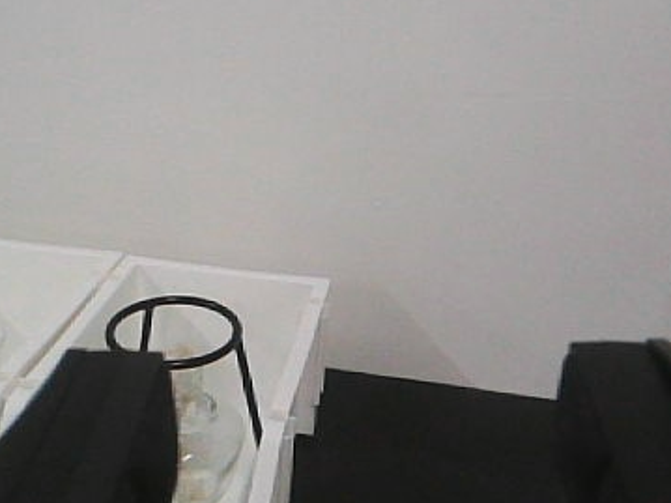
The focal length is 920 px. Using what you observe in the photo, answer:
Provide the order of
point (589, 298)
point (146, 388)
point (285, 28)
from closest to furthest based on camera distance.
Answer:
point (146, 388)
point (285, 28)
point (589, 298)

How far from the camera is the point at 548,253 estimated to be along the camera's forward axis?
0.715m

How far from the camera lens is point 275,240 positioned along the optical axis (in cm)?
74.7

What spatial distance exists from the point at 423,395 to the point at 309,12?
0.318 m

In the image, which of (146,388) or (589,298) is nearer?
(146,388)

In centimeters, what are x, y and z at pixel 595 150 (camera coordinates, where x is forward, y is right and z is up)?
(67.5, 19.2, 7.4)

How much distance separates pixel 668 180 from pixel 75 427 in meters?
0.642

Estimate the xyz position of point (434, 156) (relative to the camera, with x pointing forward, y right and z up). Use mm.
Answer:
(697, 75, 72)

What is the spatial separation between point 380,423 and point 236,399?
0.153 m

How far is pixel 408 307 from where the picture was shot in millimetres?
753

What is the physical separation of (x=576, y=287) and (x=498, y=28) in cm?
21.4

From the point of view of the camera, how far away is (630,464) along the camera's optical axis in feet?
0.297

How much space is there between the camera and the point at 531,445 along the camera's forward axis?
707 mm

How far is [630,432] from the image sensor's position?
3.75 inches

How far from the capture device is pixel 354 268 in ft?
2.452

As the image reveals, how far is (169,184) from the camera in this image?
2.428 ft

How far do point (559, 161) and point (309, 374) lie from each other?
0.792ft

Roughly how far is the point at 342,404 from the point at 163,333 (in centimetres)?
18.2

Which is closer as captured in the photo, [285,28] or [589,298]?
[285,28]

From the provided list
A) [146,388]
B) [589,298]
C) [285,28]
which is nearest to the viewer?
[146,388]

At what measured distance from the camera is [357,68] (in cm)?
67.8

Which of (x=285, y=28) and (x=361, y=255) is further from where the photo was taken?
(x=361, y=255)

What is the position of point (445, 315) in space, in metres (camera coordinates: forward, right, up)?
(0.751, 0.089, -0.051)
